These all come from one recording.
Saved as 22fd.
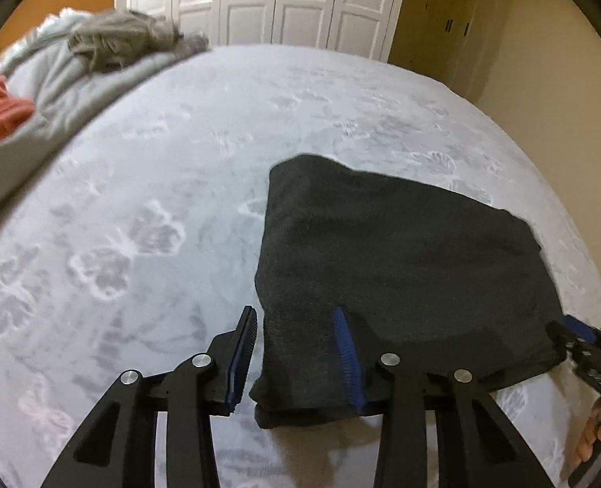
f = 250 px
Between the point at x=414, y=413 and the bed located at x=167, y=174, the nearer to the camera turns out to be the point at x=414, y=413.
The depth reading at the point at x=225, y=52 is 78.3 cm.
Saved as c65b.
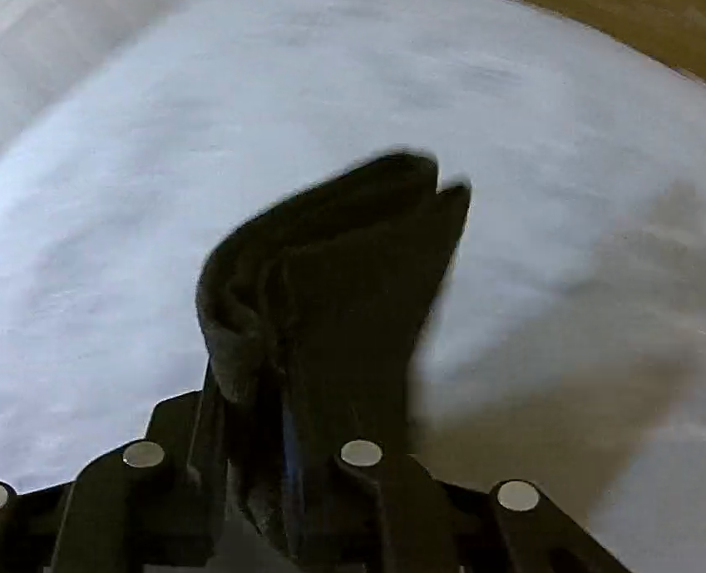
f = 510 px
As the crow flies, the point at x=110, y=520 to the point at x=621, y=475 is 21.0 cm.
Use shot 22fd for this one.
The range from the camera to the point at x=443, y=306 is 14.6 cm.
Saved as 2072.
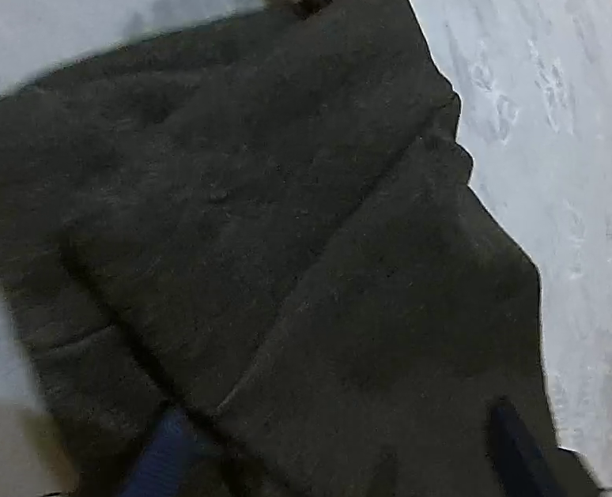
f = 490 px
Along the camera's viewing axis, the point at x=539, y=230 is 33.4 cm out.
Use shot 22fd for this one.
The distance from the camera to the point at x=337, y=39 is 135.0 cm.
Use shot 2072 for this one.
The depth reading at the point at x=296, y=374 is 13.6 cm.
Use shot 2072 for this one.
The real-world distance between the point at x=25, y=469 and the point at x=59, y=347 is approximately 3.0 cm.
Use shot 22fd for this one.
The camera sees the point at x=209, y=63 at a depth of 63.1 cm.
